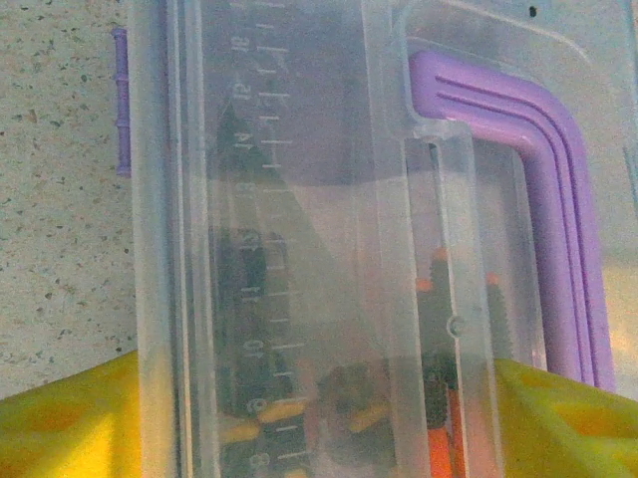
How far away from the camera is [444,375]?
9.1 cm

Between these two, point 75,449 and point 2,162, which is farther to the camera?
point 2,162

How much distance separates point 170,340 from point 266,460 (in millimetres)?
34

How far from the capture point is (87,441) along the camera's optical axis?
0.211 ft

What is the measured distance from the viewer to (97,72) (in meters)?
0.18

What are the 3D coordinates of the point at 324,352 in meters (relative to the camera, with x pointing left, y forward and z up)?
(-0.001, 0.093, -0.027)

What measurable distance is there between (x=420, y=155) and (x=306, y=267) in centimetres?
4.0

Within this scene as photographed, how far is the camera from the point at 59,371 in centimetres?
16.5

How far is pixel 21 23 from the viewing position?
0.17 meters

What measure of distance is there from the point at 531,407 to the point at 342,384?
0.04 metres

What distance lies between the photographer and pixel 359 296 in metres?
0.10

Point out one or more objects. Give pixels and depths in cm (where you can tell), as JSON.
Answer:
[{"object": "purple handle", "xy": [539, 148], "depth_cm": 11.4}, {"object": "clear lid", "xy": [299, 199]}]

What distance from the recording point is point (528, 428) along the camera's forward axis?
75 millimetres

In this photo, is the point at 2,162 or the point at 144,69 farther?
the point at 2,162

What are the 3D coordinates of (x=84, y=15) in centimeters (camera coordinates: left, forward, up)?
(11.0, 18.0, 10.4)

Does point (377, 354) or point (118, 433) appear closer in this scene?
point (118, 433)

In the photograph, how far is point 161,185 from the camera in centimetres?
8.1

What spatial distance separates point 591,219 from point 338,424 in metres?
0.10
